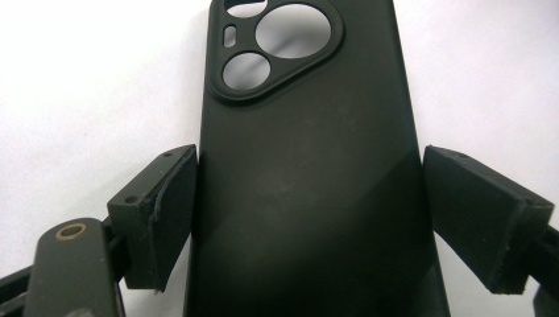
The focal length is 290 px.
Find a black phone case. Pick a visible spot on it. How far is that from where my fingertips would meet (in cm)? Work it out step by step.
Where the fingertips would meet: pixel (303, 177), depth ≈ 11.4 cm
Black phone case: pixel (313, 242), depth ≈ 8.4 cm
Ahead = object depth - fingertip depth = 8.4 - 11.4 = -3.0 cm
Right of the fingertips ≈ 0.0 cm
Down from the fingertips ≈ 1.7 cm
Distance = √(ahead² + right² + down²) = √((-3.0)² + 0.0² + 1.7²) = 3.4 cm
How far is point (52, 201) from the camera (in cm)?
10.1
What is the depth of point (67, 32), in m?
0.127
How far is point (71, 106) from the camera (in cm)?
11.5
